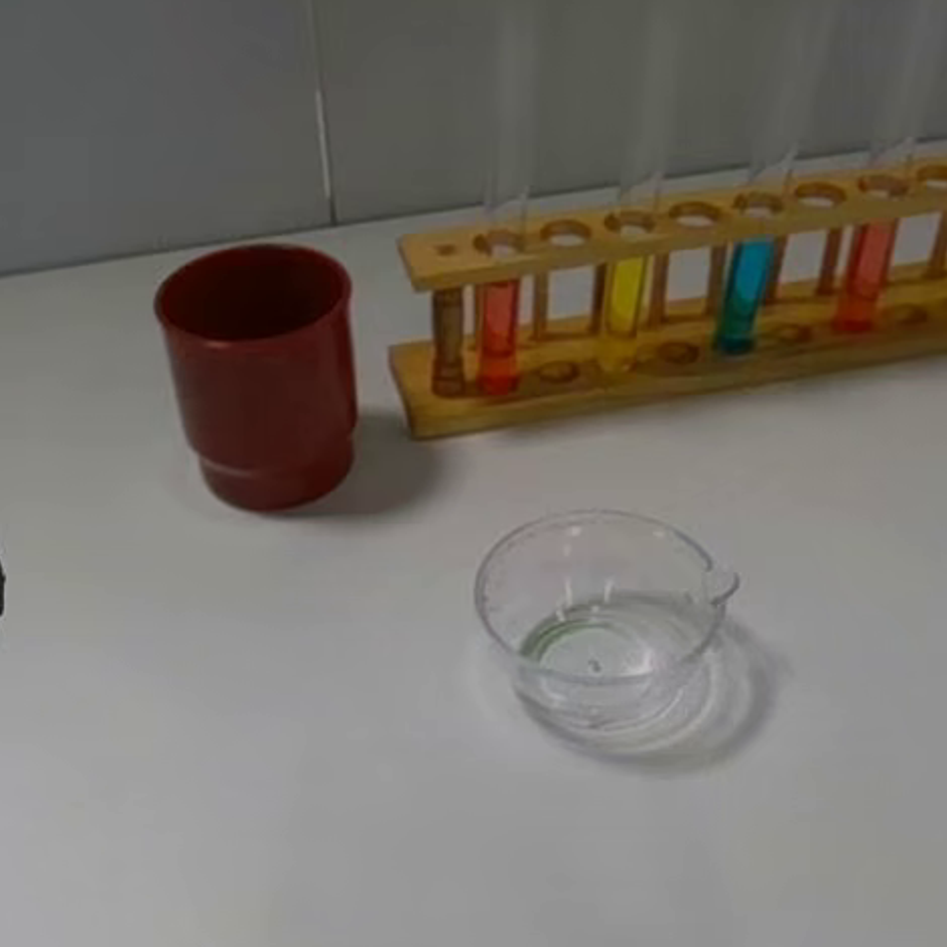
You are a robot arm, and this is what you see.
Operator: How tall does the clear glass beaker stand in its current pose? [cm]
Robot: 2.9 cm
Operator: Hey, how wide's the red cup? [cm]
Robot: 7.3 cm
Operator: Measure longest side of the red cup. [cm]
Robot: 11.2 cm
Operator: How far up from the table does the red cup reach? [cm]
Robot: 8.5 cm
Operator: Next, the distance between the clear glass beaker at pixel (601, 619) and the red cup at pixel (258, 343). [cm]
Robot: 17.0 cm
